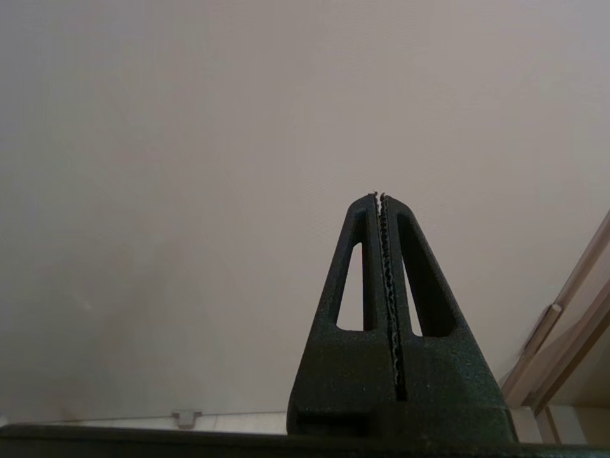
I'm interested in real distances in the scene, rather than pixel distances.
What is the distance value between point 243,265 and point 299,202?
0.134m

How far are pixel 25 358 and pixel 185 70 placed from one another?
0.629 m

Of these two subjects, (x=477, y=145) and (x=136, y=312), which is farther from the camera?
(x=136, y=312)

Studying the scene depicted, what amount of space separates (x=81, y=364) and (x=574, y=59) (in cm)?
85.7

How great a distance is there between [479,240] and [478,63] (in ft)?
0.775

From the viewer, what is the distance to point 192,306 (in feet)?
2.072

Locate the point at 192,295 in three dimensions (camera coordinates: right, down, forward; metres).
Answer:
(-0.163, 0.098, 0.616)

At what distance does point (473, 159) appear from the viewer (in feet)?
1.461

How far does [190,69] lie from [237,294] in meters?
0.327

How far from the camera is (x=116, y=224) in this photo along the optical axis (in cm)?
52.9

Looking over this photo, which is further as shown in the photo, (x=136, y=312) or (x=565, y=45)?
(x=136, y=312)

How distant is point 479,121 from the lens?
416 mm

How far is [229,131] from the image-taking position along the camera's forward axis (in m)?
0.437

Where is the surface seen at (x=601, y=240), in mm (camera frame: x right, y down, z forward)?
(397, 15, 512)

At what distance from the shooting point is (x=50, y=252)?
56.5 cm

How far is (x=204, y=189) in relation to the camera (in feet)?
1.603

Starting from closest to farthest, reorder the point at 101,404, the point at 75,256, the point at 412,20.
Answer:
the point at 412,20, the point at 75,256, the point at 101,404

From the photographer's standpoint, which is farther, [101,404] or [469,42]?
[101,404]

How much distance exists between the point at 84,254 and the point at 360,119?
1.330ft

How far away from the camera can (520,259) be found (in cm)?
54.5

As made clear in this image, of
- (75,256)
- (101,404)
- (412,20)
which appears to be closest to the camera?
(412,20)

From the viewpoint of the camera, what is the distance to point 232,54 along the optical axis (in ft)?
1.270

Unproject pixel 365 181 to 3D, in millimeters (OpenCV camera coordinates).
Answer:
(71, -55, 472)
